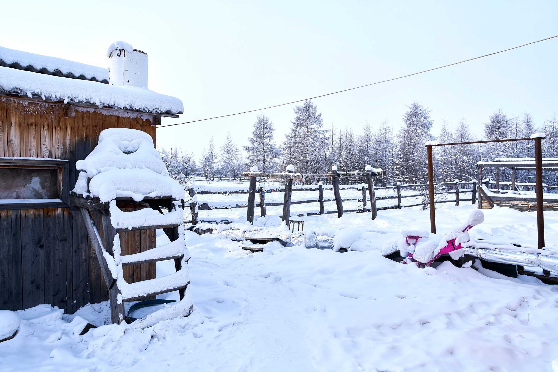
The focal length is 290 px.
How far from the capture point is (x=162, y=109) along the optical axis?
373 centimetres

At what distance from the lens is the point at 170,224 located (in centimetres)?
310

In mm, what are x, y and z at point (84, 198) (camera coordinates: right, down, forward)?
(-2028, 130, 3031)

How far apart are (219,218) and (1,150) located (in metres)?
5.75

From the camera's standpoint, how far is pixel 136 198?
2.93 m

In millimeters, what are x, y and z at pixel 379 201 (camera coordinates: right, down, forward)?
(6113, 951, 17688)

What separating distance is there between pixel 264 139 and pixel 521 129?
104 ft

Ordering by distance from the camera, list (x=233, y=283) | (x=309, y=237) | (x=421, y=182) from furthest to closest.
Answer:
(x=421, y=182) > (x=309, y=237) > (x=233, y=283)

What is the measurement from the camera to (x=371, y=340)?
271 centimetres

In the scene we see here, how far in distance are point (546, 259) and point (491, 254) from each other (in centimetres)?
60

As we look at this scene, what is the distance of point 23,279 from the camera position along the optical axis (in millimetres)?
3219

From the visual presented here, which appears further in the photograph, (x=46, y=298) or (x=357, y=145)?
(x=357, y=145)

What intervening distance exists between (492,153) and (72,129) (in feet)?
113

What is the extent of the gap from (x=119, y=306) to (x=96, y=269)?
1.12 m

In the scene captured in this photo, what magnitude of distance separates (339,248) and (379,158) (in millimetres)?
31848

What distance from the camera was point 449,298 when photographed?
350 cm

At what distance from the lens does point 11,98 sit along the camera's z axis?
10.4ft

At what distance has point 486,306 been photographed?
3291mm

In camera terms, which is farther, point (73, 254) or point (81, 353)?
point (73, 254)

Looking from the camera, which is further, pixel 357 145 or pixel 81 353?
pixel 357 145

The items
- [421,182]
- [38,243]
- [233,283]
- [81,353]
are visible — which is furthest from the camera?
[421,182]

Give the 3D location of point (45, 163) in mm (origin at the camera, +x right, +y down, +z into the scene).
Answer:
(-2689, -256, 3350)

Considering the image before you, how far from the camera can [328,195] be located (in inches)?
834
